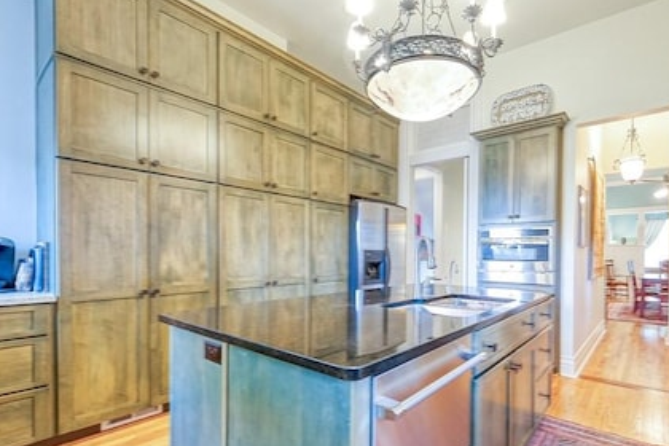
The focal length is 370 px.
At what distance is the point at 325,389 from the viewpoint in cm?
89

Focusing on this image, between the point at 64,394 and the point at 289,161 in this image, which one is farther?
the point at 289,161

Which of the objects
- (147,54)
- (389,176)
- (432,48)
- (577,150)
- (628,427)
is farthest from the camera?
(389,176)

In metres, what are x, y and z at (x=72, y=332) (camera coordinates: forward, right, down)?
(2.32, -1.50, 0.66)

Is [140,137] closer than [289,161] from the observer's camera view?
Yes

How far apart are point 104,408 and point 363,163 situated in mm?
3266

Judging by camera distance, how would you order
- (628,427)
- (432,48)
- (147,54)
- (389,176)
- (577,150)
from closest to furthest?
(432,48) < (628,427) < (147,54) < (577,150) < (389,176)

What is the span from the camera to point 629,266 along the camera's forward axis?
7870 mm

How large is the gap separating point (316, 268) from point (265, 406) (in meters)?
2.71

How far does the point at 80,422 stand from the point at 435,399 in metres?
2.26

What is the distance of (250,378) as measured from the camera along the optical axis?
3.60 feet

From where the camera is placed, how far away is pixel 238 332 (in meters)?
1.18

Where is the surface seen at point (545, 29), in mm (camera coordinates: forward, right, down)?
(3629, 2146, -1918)

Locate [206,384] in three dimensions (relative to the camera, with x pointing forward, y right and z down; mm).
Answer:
(1287, -427, 565)

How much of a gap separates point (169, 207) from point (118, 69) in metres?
0.90

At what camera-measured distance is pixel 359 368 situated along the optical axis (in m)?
0.80

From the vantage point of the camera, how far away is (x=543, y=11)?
11.1 ft

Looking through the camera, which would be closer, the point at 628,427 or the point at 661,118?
the point at 628,427

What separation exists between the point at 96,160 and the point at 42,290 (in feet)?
2.74

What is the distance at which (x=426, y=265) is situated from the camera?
238 centimetres

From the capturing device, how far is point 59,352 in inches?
89.6

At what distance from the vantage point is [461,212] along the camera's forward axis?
6562 mm

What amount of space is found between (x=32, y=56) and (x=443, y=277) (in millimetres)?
5141
